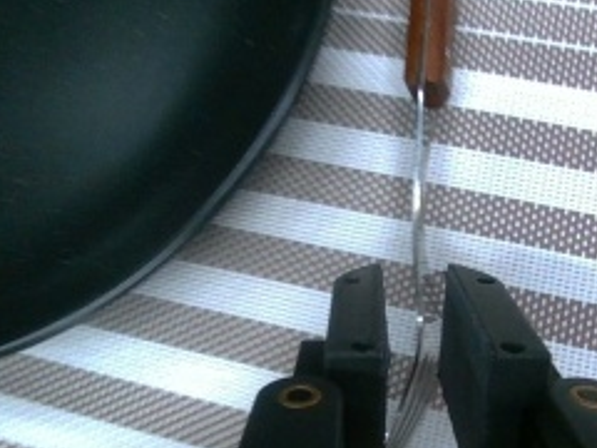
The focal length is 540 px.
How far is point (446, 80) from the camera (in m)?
0.140
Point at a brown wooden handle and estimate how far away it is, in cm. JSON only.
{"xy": [436, 21], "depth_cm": 14.0}
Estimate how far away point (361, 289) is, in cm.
9.5
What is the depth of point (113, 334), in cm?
14.4
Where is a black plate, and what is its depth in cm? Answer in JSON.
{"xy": [58, 118], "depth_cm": 14.7}
